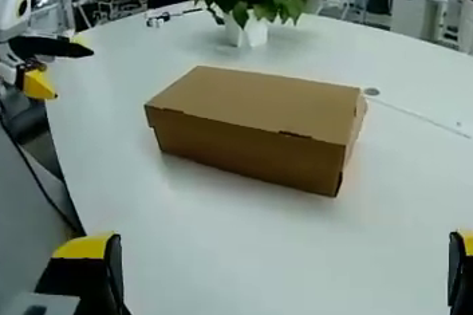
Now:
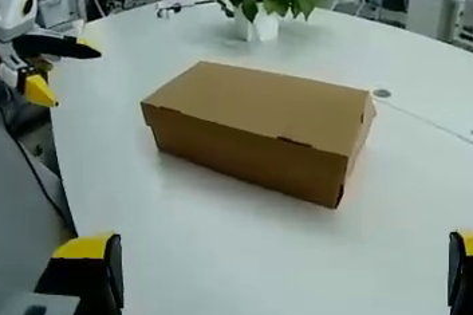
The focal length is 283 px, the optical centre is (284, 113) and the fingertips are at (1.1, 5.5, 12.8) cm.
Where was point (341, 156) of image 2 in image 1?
[339, 145]
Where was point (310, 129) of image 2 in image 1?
[308, 124]
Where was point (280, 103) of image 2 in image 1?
[279, 102]
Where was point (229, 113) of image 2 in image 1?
[232, 111]
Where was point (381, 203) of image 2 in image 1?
[377, 191]
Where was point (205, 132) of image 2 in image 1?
[208, 130]
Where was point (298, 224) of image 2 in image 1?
[299, 214]
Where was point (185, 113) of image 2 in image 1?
[188, 113]
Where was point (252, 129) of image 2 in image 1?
[254, 125]
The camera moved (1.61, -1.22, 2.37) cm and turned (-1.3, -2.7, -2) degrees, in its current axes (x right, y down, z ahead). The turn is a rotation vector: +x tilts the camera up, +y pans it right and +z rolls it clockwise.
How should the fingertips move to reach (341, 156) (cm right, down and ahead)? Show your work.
Match in image 1: (339, 145)
Lens distortion: small
Corrected for the turn = (339, 145) rotated by (1.3, 2.7, 2) degrees = (352, 141)
Disparity in y = 141 - 156 = -15 px
Pixels from centre = 141 - 113 = 28 px
Depth = (focal length * move down - pixels from centre * move ahead) / disparity = (283 * (-1.22) - 28 * 2.37) / (-15) = (-345.26 - 66.36) / (-15) = -411.62 / (-15) = 27.4 cm
Right of the camera ≈ 5.7 cm
Down from the camera ≈ 4.3 cm
From the fingertips = (right, down, depth) - fingertips = (5.7, 4.3, 27.4) - (1.1, 5.5, 12.8) = (4.6, -1.2, 14.6) cm
Between the fingers? no
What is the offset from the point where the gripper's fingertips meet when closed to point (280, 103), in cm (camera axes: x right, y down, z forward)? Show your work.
Match in image 1: (279, 102)
Lens distortion: too large to triangulate
Estimated depth ≈ 36.5 cm
Right of the camera = (x - centre x) * depth / focal length = (280 - 284) * 36.5 / 283 = -0.5 cm
Down from the camera = (y - centre y) * depth / focal length = (103 - 113) * 36.5 / 283 = -1.3 cm
From the fingertips = (right, down, depth) - fingertips = (-0.5, -1.3, 36.5) - (1.1, 5.5, 12.8) = (-1.6, -6.8, 23.7) cm
Between the fingers? no
